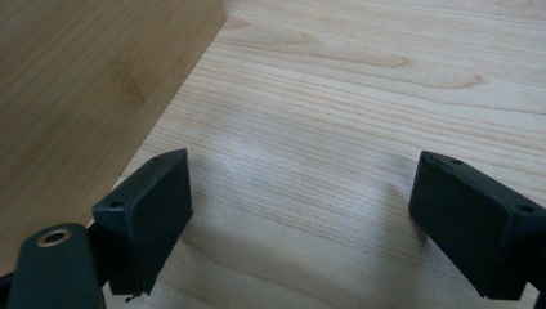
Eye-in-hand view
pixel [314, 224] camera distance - 9.9cm
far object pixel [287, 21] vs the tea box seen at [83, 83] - pixel [287, 21]
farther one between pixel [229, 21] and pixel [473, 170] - pixel [229, 21]
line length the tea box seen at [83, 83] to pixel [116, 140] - 2.5cm
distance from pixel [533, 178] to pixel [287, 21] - 12.8cm
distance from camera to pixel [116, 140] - 9.9cm
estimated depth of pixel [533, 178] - 10.5cm
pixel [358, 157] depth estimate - 11.0cm
